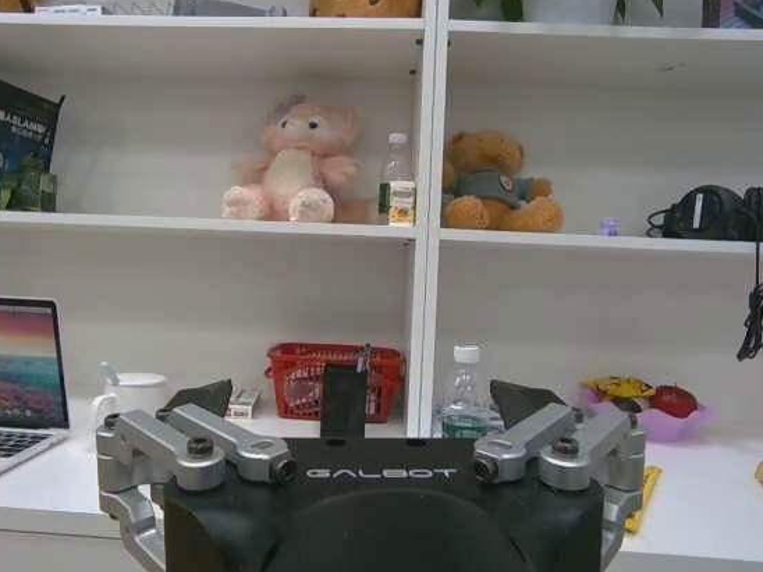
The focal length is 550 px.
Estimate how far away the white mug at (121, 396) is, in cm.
74.0
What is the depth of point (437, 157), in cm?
89.4
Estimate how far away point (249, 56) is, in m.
1.035
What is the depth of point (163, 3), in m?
1.162
